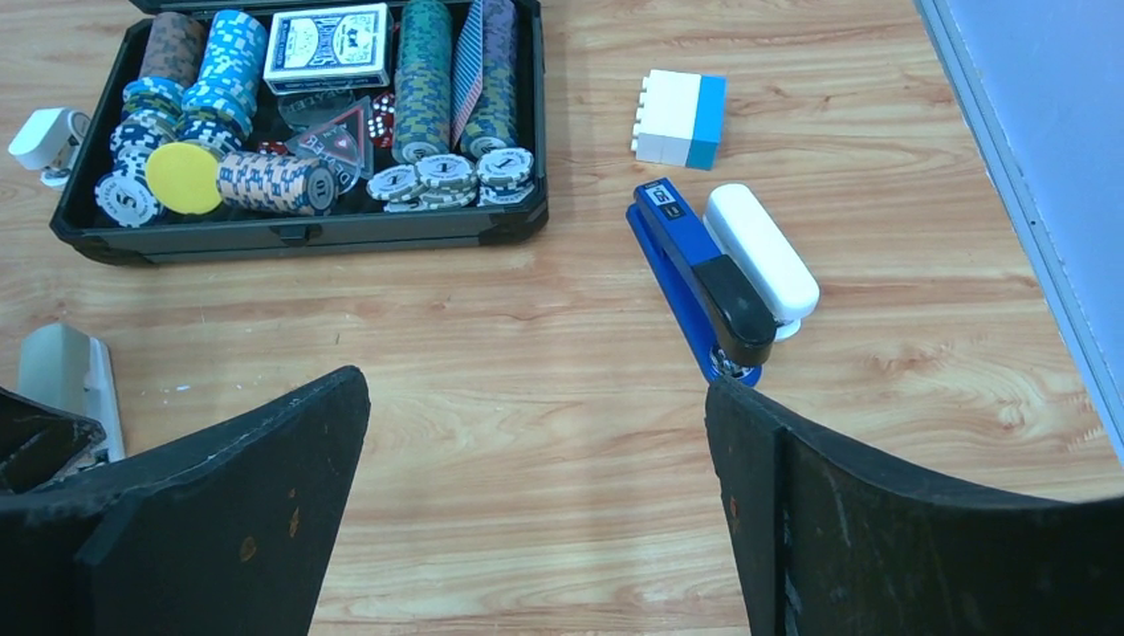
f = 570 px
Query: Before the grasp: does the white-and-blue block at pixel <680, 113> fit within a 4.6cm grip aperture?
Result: no
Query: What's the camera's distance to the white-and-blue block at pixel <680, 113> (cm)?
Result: around 41.6cm
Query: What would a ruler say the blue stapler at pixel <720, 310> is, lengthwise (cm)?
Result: around 14.8cm
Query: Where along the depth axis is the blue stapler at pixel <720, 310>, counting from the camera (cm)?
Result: around 32.2cm
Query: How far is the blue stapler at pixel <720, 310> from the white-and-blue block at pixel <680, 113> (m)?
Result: around 0.173m
